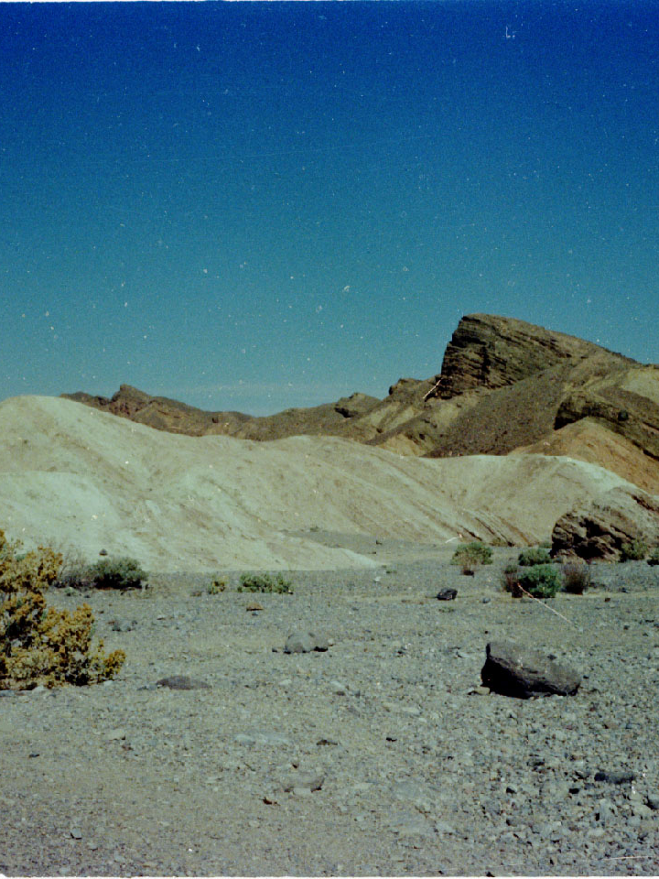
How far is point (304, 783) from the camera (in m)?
4.984
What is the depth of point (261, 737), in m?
5.777
